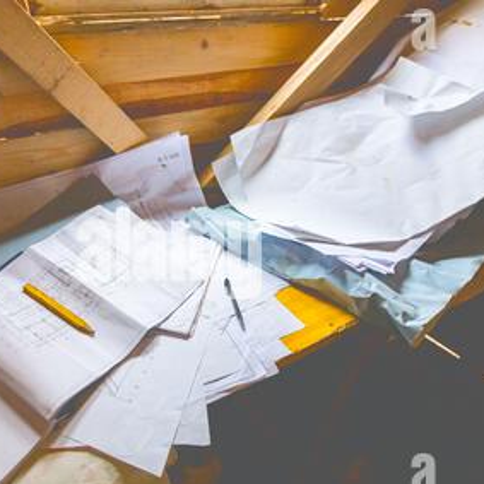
**Depth reading at the light blue paper at (373, 289)? A rough figure will do.**
39 in from the camera.

**The light blue paper at (373, 289) and the yellow pencil at (57, 308): distance? A rough figure will do.**
About 24 in, straight-line.

**Estimate, in the real 3D scene, the distance from the spot at pixel (178, 35) to the spot at pixel (252, 295). A rough figure will do.**
It's about 26 in.

**Tell me whether the spot at pixel (173, 112) is closer to the camera than the yellow pencil at (57, 308).**
no

**At what distance from the camera does the spot at pixel (440, 272) appear? A rough figure will do.**
41 in or so.

**What distance separates the spot at pixel (178, 35) from the camera? A rough figure will do.**
I'd say 48 in.

